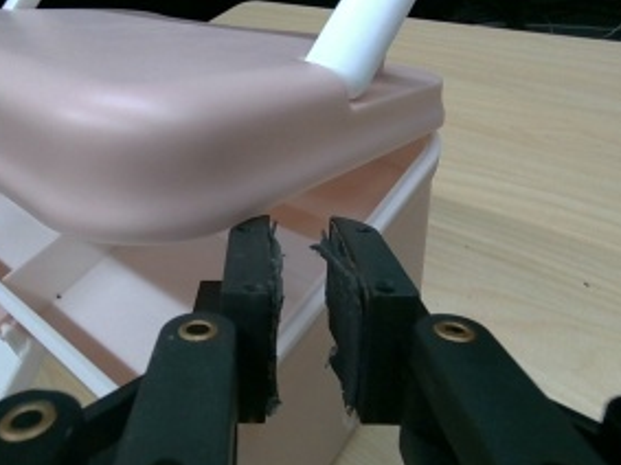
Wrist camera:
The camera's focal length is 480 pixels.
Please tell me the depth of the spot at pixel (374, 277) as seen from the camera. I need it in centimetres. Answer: 8.0 centimetres
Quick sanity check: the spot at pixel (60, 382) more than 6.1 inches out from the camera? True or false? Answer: true
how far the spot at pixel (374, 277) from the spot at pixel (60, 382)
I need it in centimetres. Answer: 27.0 centimetres
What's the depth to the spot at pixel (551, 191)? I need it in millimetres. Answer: 346 millimetres
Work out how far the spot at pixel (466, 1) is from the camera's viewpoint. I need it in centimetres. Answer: 196.8 centimetres
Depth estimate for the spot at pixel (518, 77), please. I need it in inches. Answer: 17.9 inches
